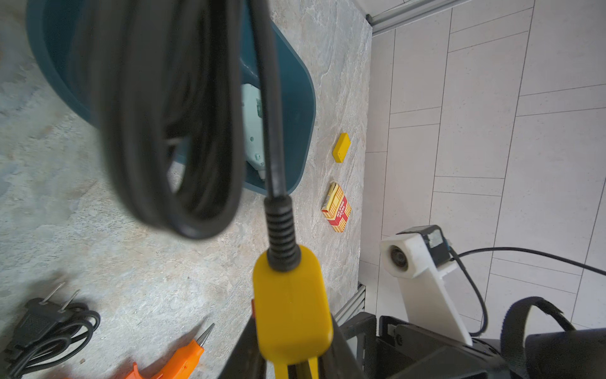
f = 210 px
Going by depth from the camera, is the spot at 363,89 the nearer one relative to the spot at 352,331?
No.
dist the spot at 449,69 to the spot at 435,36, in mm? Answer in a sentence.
As the crow flies, the spot at 449,69 to the spot at 435,36 is 86 mm.
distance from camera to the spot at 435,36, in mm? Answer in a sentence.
The camera depth at the spot at 435,36 is 528 mm.
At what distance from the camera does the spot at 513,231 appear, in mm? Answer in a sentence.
In camera coordinates, the spot at 513,231 has a depth of 484 mm.
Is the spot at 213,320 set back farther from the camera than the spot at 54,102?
Yes.
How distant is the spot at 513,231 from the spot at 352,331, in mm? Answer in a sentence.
Measured point to point, the spot at 352,331 and the spot at 513,231 are 542 mm apart.
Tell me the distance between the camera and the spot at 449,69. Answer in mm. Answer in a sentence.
The distance between the lens and the spot at 449,69 is 523 mm.
